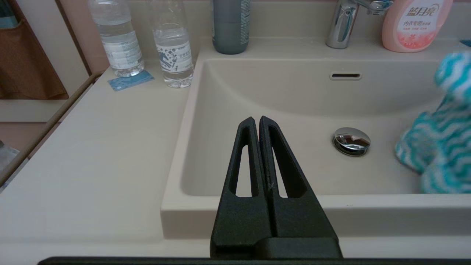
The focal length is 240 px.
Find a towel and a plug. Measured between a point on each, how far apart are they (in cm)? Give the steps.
Towel: pixel (437, 147), depth ≈ 33.7 cm
Plug: pixel (351, 140), depth ≈ 44.9 cm
Difference in the image plane ≈ 7.0 cm
Depth difference = 44.9 - 33.7 = 11.2 cm
Straight-line distance = sqrt(difference in the image plane^2 + depth difference^2) = sqrt(7.0^2 + 11.2^2) = 13.2 cm
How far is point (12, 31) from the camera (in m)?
0.489
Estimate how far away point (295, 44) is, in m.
0.510
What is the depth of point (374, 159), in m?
0.426
